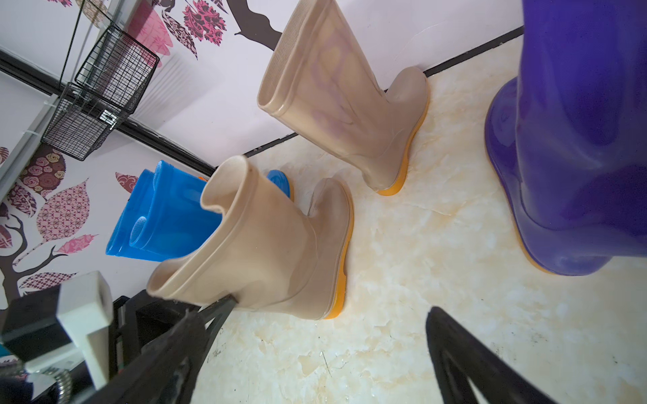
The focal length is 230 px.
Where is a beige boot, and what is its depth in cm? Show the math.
Position in the image: (270, 258)
Opposite edges: (243, 308), (260, 174)
Size in the image = sqrt((260 - 243)^2 + (308 - 174)^2) = 135 px
Real size ≈ 14.2 cm
Depth = focal length * real size / size in the image = 230 * 14.2 / 135 = 24.2 cm
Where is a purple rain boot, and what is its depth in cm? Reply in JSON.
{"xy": [567, 118], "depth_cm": 13.7}
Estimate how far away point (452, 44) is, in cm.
44.0
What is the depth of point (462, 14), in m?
0.400
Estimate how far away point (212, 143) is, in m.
0.798
